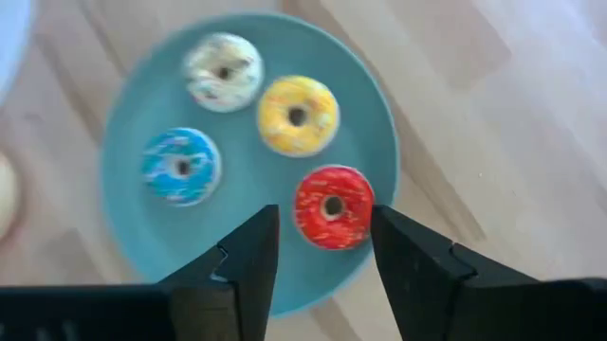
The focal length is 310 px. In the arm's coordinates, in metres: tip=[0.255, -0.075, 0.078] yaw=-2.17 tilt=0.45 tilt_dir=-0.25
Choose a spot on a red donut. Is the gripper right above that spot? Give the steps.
Red donut: at (333, 207)
Where the gripper would land: (339, 207)
Gap right in the picture ≈ -0.003 m
Gap up in the picture ≈ -0.001 m
Picture right, in the arm's axes = (cos(yaw), sin(yaw)) = (cos(-2.17), sin(-2.17)) = (-0.564, -0.826)
Picture up, in the arm's axes = (-sin(yaw), cos(yaw)) = (0.826, -0.564)
Move = gap right · picture right + gap up · picture up = -0.003 · (-0.564, -0.826) + (-0.001) · (0.826, -0.564) = (0.001, 0.003) m
Goal = tip + move = (0.255, -0.075) + (0.001, 0.003) = (0.256, -0.072) m
Distance to move = √(0.001² + 0.003²) = 0.003 m
Lined up (within 0.02 m)? 0.003 < 0.02, so yes
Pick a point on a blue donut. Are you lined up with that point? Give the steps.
Blue donut: at (180, 167)
Where the gripper would land: (339, 207)
Gap right in the picture ≈ -0.097 m
Gap up in the picture ≈ 0.023 m
Picture right, in the arm's axes = (cos(yaw), sin(yaw)) = (cos(-2.17), sin(-2.17)) = (-0.564, -0.826)
Picture up, in the arm's axes = (-sin(yaw), cos(yaw)) = (0.826, -0.564)
Move = gap right · picture right + gap up · picture up = -0.097 · (-0.564, -0.826) + 0.023 · (0.826, -0.564) = (0.074, 0.067) m
Goal = tip + move = (0.255, -0.075) + (0.074, 0.067) = (0.329, -0.008) m
Distance to move = √(0.074² + 0.067²) = 0.100 m
Lined up (within 0.02 m)? 0.100 ≥ 0.02, so no
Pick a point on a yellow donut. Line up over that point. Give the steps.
Yellow donut: at (296, 115)
Where the gripper would land: (339, 207)
Gap right in the picture ≈ -0.025 m
Gap up in the picture ≈ 0.054 m
Picture right, in the arm's axes = (cos(yaw), sin(yaw)) = (cos(-2.17), sin(-2.17)) = (-0.564, -0.826)
Picture up, in the arm's axes = (-sin(yaw), cos(yaw)) = (0.826, -0.564)
Move = gap right · picture right + gap up · picture up = -0.025 · (-0.564, -0.826) + 0.054 · (0.826, -0.564) = (0.059, -0.010) m
Goal = tip + move = (0.255, -0.075) + (0.059, -0.010) = (0.314, -0.085) m
Distance to move = √(0.059² + (-0.010)²) = 0.060 m
Lined up already (within 0.02 m)? 0.060 ≥ 0.02, so no
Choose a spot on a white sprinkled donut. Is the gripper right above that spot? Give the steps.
White sprinkled donut: at (222, 71)
Where the gripper would land: (339, 207)
Gap right in the picture ≈ -0.070 m
Gap up in the picture ≈ 0.082 m
Picture right, in the arm's axes = (cos(yaw), sin(yaw)) = (cos(-2.17), sin(-2.17)) = (-0.564, -0.826)
Picture up, in the arm's axes = (-sin(yaw), cos(yaw)) = (0.826, -0.564)
Move = gap right · picture right + gap up · picture up = -0.070 · (-0.564, -0.826) + 0.082 · (0.826, -0.564) = (0.107, 0.012) m
Goal = tip + move = (0.255, -0.075) + (0.107, 0.012) = (0.362, -0.063) m
Distance to move = √(0.107² + 0.012²) = 0.108 m
Lined up (within 0.02 m)? 0.108 ≥ 0.02, so no
